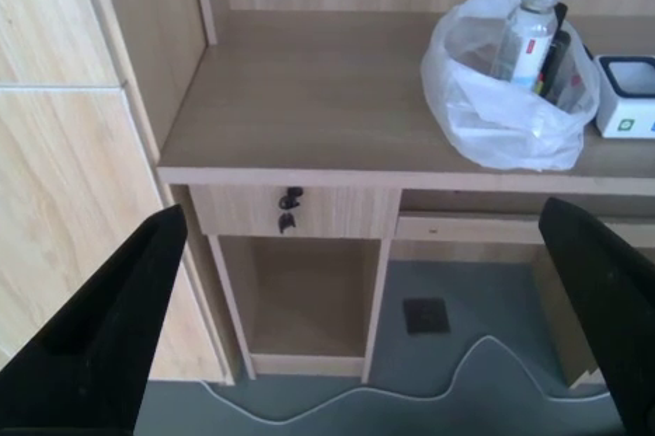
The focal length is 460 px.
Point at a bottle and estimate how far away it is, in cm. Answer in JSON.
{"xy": [532, 23], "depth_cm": 53.2}
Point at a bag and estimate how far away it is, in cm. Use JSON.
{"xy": [509, 131], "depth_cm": 54.6}
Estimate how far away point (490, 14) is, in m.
0.709
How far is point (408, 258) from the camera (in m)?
1.309
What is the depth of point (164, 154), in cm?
60.8
